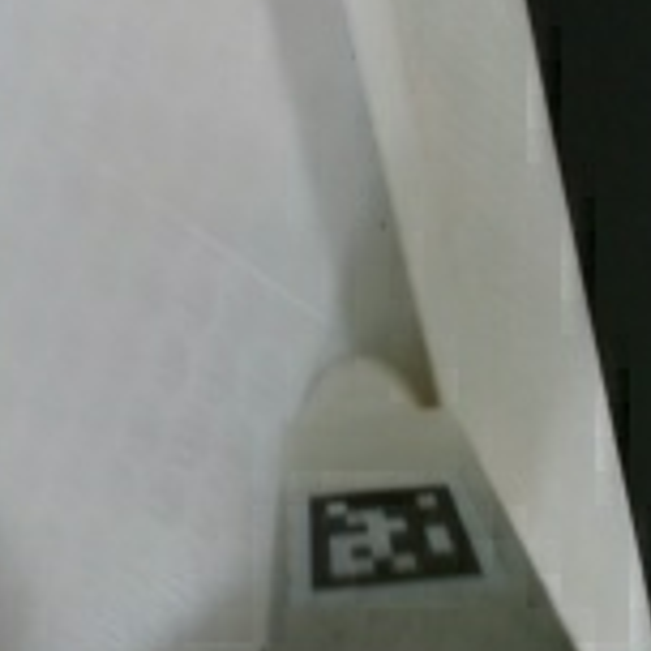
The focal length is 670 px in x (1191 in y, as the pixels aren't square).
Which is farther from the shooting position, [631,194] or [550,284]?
[631,194]

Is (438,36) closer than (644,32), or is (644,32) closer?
(438,36)

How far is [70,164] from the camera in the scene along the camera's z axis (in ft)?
0.480

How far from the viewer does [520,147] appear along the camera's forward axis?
0.394ft

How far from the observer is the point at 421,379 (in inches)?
5.85

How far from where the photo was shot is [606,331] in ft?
0.484

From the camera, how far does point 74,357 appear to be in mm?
150

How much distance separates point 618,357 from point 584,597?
3.7 centimetres

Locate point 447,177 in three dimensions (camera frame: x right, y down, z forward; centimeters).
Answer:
(2.2, -1.5, 12.1)

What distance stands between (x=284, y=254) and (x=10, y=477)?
6.6cm

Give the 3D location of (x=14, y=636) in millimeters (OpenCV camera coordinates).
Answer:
(-69, 39, 155)

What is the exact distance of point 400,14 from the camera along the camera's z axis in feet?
0.389

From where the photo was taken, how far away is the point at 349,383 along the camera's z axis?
0.142m

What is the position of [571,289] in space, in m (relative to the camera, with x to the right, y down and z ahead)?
(0.045, -0.004, 0.122)

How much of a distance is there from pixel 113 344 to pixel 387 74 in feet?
0.229

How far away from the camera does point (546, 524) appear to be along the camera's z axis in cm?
12.6

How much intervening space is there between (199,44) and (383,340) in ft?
0.172

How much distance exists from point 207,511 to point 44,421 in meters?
0.036

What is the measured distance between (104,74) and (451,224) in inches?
2.94

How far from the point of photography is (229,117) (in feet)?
0.476

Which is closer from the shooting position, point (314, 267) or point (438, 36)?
point (438, 36)
